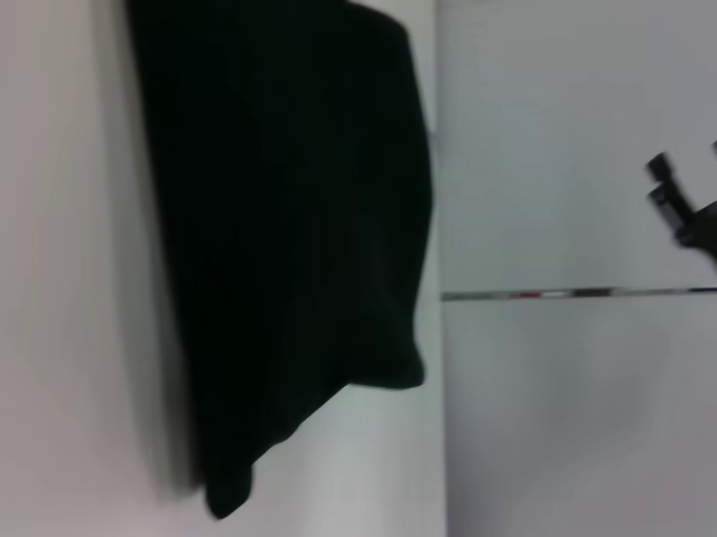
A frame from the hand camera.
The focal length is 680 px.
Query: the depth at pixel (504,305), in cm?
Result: about 80.4 centimeters
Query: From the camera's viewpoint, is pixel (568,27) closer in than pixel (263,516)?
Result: no
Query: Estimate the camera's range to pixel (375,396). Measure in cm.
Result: about 54.1 centimeters
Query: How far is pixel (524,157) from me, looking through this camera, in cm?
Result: about 81.4 centimeters
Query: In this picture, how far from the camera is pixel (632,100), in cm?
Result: about 77.7 centimeters
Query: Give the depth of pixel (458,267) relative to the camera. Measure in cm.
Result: about 82.9 centimeters
